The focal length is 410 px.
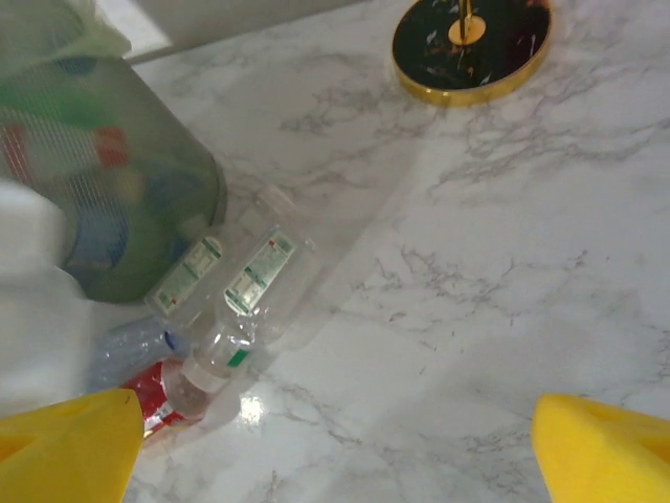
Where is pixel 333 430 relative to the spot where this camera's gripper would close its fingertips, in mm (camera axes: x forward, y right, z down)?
(246, -2, 109)

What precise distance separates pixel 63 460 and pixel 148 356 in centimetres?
34.4

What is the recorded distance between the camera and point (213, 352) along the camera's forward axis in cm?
35.8

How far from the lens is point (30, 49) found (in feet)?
0.78

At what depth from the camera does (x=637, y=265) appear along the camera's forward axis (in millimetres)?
308

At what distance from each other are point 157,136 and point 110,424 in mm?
330

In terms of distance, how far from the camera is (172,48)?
0.60m

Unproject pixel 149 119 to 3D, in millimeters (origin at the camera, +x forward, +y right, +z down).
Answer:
(353, -160, -116)

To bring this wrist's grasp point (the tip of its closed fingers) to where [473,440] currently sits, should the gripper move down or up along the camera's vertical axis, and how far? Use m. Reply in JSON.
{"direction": "down", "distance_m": 0.102}

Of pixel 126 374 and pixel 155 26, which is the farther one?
pixel 155 26

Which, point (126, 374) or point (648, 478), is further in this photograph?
point (126, 374)

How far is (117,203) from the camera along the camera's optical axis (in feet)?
1.08

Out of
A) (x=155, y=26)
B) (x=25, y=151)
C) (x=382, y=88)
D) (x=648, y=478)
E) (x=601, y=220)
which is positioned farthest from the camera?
(x=155, y=26)

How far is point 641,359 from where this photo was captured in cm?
28.7

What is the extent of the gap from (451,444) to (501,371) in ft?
0.22

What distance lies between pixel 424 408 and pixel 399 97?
30.8cm

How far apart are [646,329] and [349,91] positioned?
0.36m

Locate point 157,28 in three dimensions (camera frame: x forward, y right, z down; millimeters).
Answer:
(580, -252, -321)

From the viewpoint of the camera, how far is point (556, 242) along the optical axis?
1.093 ft

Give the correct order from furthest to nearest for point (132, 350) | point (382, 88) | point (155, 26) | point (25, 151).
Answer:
1. point (155, 26)
2. point (382, 88)
3. point (132, 350)
4. point (25, 151)

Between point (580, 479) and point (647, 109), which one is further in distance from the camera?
point (647, 109)

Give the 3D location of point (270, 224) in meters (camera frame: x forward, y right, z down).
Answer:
(0.377, -0.059, -0.028)

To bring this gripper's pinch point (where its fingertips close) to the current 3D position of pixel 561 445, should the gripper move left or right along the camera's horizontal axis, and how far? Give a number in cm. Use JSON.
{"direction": "right", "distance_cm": 4.5}

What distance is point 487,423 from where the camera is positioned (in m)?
0.30

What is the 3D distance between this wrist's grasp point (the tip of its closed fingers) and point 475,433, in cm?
25.5

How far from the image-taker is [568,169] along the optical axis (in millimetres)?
350

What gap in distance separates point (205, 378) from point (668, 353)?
0.36 meters
